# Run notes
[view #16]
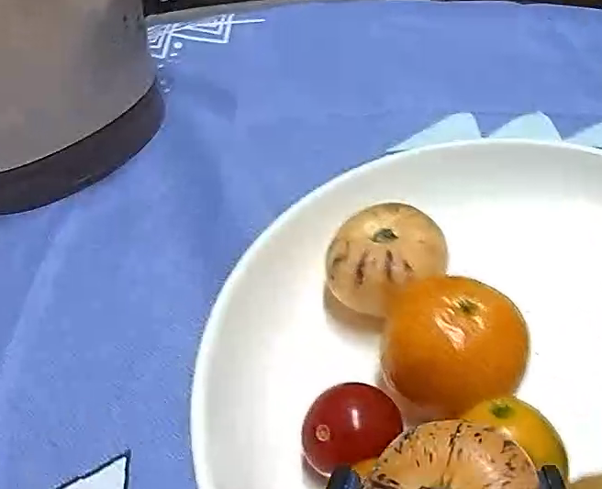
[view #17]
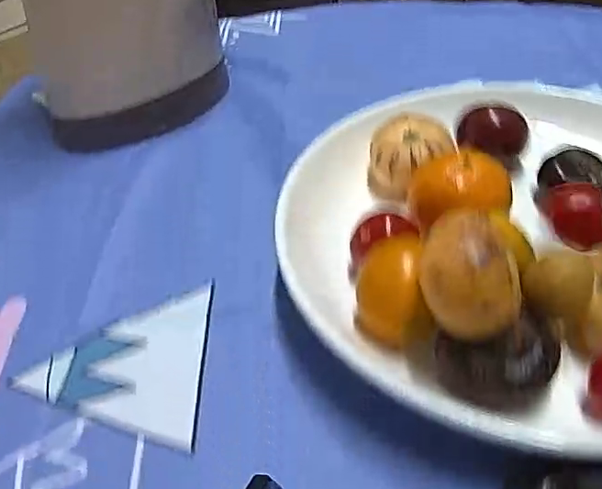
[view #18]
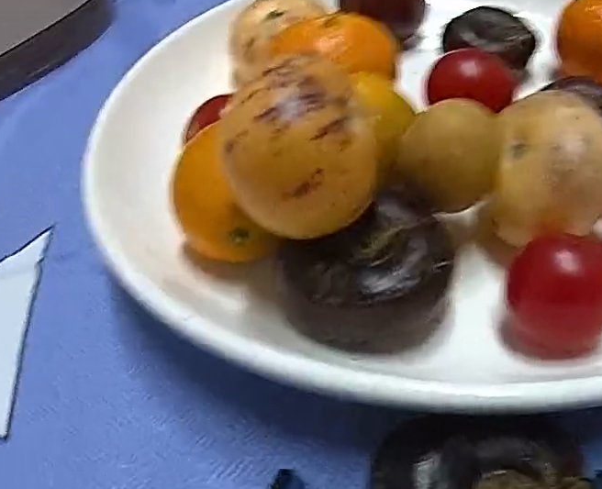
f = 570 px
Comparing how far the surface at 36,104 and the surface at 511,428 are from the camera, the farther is the surface at 36,104.
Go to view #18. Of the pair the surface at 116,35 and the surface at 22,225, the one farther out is the surface at 116,35.
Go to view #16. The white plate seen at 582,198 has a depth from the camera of 0.242 m.
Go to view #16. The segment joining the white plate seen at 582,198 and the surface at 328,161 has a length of 0.140 m.
